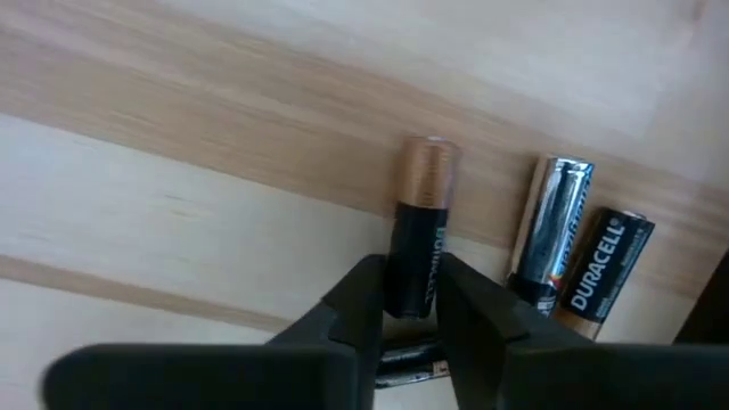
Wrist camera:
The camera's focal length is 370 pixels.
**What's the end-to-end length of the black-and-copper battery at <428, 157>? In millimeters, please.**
46 millimeters

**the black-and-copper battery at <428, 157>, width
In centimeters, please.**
1.3 centimeters

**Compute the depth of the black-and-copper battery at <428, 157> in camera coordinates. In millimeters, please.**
89 millimeters

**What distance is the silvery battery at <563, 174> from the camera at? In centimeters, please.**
9.1 centimeters

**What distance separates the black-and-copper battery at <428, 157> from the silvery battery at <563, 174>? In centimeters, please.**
3.4 centimeters

